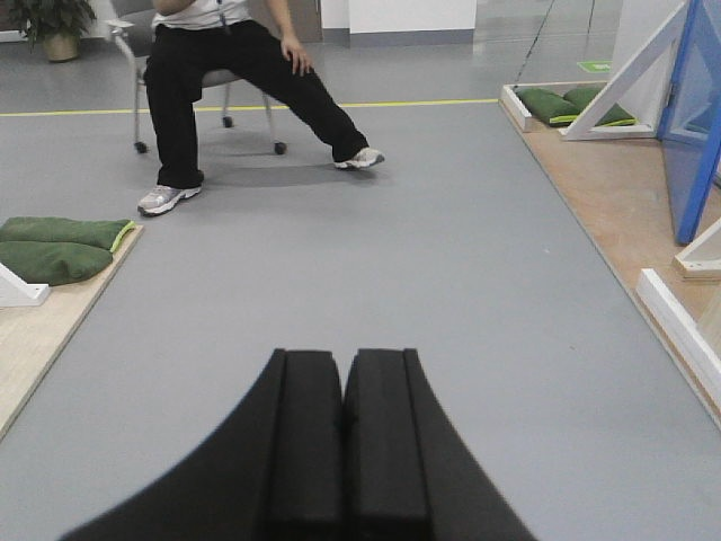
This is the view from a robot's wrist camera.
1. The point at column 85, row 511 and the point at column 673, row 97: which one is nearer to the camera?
point at column 85, row 511
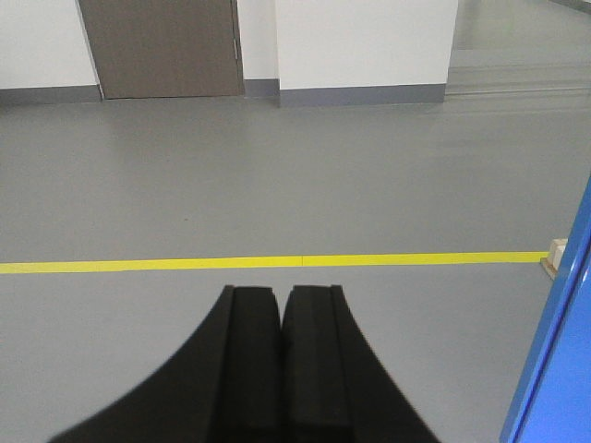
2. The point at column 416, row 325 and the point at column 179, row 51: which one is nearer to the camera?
point at column 416, row 325
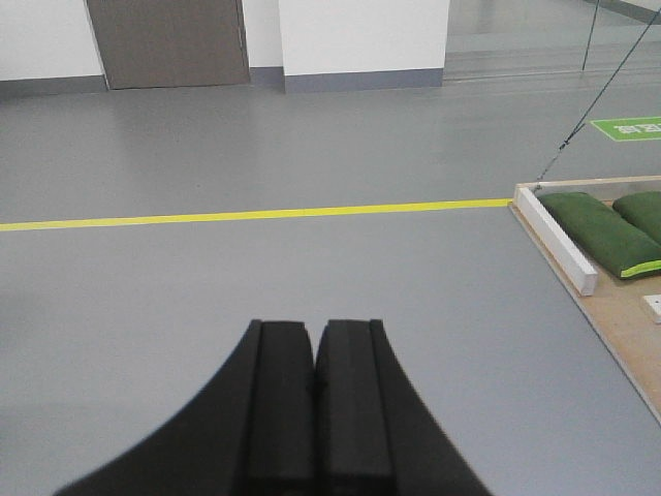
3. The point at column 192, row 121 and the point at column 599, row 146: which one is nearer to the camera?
point at column 599, row 146
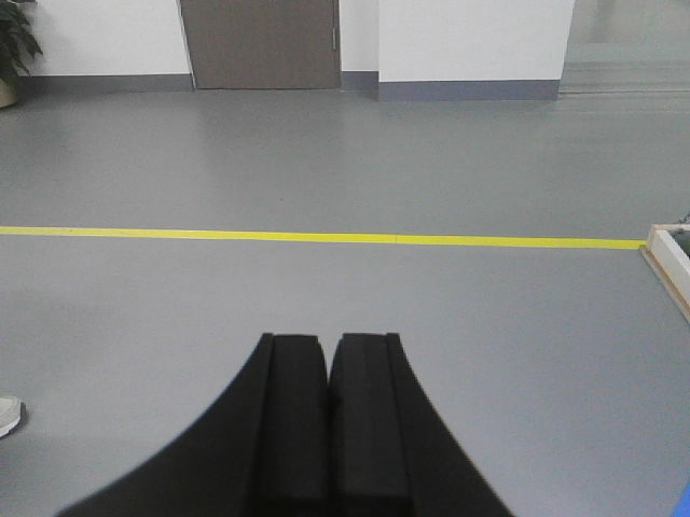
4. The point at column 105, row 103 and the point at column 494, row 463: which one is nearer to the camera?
point at column 494, row 463
